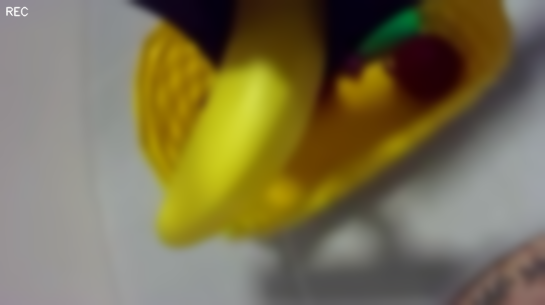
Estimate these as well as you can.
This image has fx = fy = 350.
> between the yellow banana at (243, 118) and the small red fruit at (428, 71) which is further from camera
The small red fruit
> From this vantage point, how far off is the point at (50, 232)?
28.8cm
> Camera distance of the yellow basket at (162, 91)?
24.3cm
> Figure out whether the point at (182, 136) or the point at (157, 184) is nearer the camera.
The point at (182, 136)
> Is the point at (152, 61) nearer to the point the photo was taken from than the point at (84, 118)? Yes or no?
Yes
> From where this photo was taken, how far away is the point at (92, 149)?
37.6cm
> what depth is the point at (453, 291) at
20.3cm
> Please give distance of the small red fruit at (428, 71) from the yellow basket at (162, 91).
18.1cm
